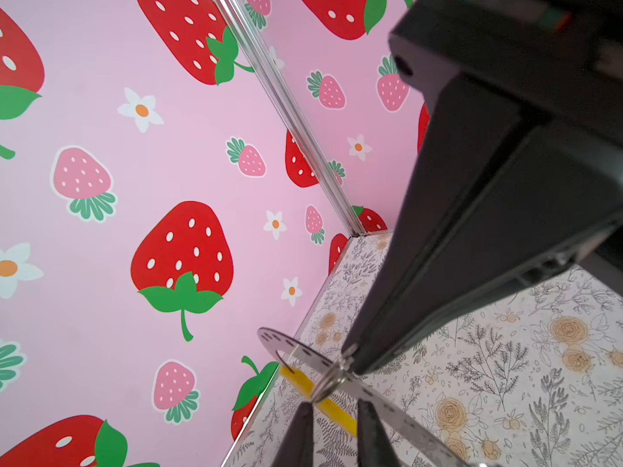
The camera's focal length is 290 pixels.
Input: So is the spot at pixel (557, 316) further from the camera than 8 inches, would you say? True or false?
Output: True
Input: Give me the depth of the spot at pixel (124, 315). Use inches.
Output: That's 18.2 inches.
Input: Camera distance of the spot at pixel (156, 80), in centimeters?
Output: Somewhere near 54.2 centimeters.
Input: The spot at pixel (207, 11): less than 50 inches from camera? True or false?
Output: True
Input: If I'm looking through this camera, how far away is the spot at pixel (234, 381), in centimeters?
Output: Roughly 56.0 centimeters.
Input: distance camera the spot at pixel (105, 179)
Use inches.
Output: I'd estimate 18.5 inches.
